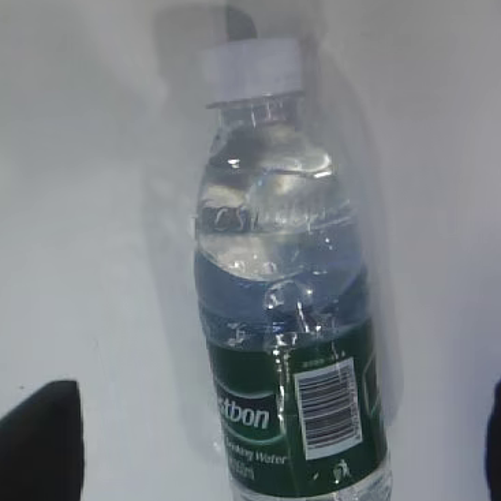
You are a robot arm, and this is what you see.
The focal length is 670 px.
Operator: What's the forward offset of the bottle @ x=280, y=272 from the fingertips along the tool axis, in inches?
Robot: 3.5 in
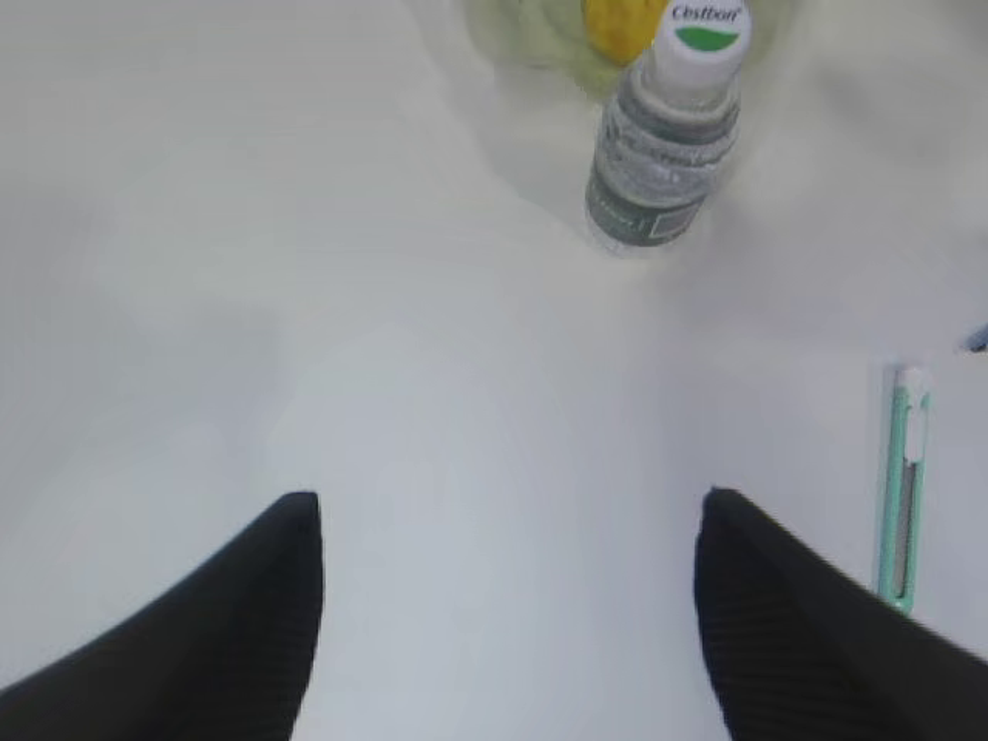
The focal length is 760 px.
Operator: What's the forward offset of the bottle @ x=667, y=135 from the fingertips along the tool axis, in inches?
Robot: 8.6 in
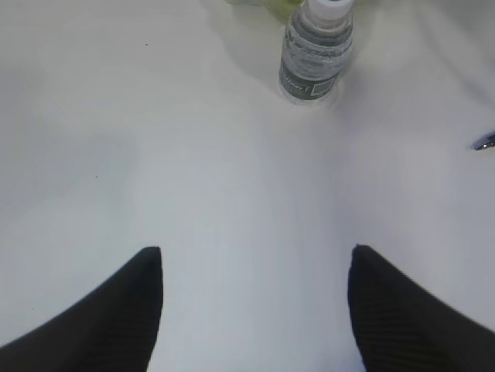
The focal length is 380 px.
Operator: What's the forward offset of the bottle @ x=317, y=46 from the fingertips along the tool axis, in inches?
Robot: 8.6 in
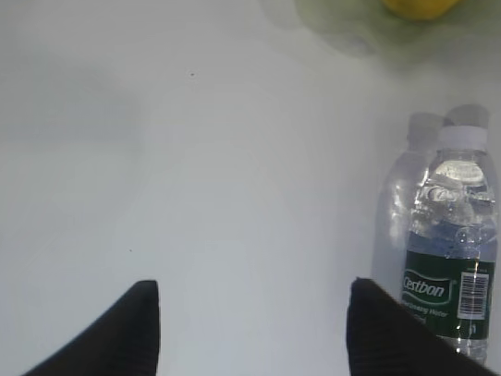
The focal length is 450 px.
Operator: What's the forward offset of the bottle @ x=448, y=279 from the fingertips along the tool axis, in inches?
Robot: 6.7 in
